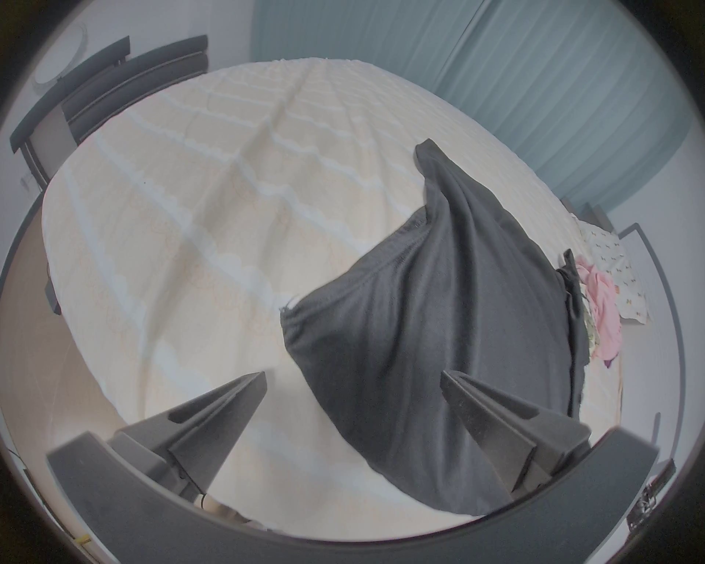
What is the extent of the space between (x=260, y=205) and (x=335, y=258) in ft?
0.261

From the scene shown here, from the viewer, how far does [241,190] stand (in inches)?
5.72

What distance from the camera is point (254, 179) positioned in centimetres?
15.4

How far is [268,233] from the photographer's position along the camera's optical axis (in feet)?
0.451

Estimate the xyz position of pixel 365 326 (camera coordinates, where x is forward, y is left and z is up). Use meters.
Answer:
(0.125, -0.010, -0.030)

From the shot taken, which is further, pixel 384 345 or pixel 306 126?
pixel 306 126

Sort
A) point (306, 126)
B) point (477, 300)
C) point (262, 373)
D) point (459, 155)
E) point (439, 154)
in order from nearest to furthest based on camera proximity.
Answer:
point (262, 373)
point (477, 300)
point (306, 126)
point (439, 154)
point (459, 155)

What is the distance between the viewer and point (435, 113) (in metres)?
0.452

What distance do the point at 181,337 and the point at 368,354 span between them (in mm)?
122

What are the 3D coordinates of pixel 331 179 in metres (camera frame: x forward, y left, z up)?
(0.180, 0.021, 0.105)

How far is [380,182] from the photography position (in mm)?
195

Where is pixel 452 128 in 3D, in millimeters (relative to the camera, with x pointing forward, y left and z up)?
(425, -298, 453)

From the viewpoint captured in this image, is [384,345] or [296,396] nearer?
[296,396]

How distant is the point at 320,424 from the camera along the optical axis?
0.097 meters

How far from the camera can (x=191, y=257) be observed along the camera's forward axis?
0.112 meters

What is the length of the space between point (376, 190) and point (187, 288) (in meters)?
0.190

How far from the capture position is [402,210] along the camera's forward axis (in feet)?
0.619

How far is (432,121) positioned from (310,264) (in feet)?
1.761

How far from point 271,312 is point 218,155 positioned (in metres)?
0.185

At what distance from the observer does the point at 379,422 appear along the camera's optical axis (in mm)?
102

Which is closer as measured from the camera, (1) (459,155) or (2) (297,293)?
(2) (297,293)

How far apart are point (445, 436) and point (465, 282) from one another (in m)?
0.135

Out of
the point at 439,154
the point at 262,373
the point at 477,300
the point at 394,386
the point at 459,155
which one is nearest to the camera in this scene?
the point at 262,373
